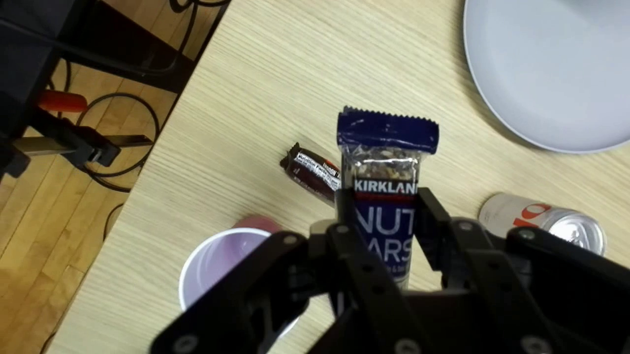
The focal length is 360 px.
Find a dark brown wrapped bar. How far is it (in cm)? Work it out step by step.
Position in the image: (311, 172)
Opposite edges: (304, 188), (323, 157)
Apparent size = sqrt((323 - 304)^2 + (188 - 157)^2) = 36 px
Actual size: about 3.6 cm
Depth = focal length * actual size / apparent size = 360 * 3.6 / 36 = 36.0 cm
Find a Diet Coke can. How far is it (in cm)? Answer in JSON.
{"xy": [517, 214], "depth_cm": 34.8}
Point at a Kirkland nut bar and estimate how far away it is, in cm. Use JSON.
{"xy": [388, 164], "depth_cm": 15.4}
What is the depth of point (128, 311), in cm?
37.9
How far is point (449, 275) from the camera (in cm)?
12.6
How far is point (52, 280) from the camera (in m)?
1.16
